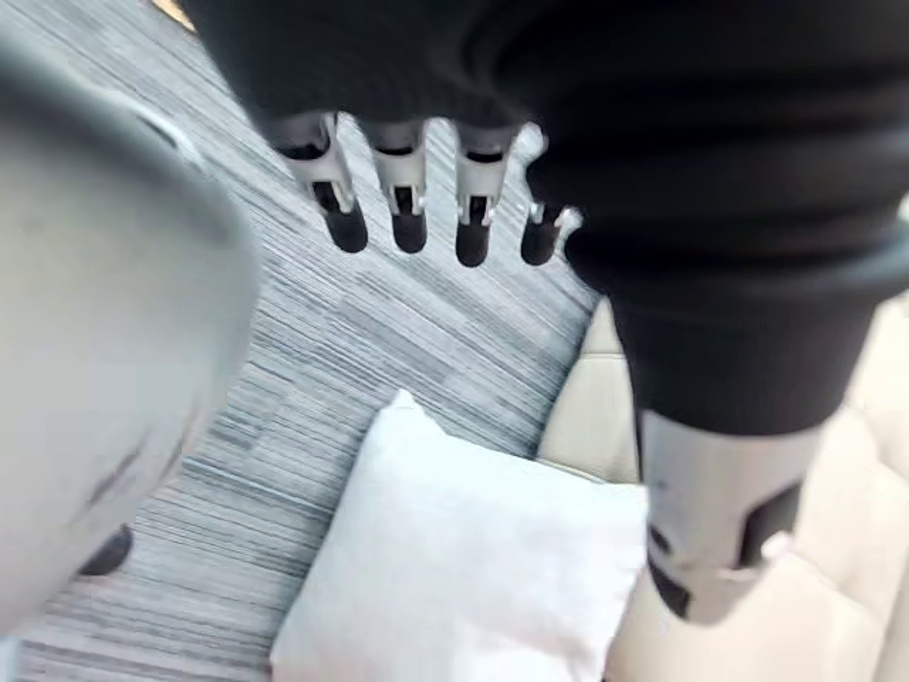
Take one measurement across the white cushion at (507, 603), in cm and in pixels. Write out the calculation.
Physical size ≈ 31.0 cm
Edge pixels: (330, 532), (608, 644)
Apparent size = sqrt((608 - 330)^2 + (644 - 532)^2) = 300 px
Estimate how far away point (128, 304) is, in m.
0.13
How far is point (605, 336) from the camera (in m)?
0.70
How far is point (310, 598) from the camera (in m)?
0.48
